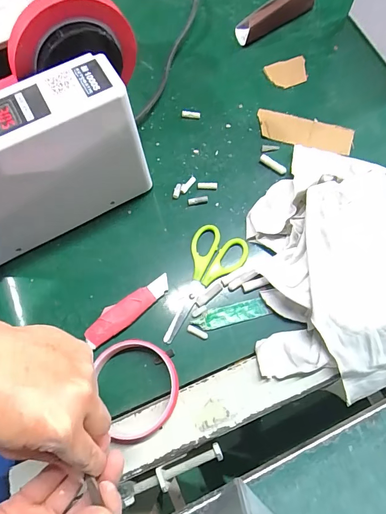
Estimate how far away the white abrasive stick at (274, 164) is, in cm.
41.1
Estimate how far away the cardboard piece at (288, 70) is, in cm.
46.0
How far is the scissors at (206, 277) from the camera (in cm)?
36.9
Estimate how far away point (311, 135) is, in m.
0.426
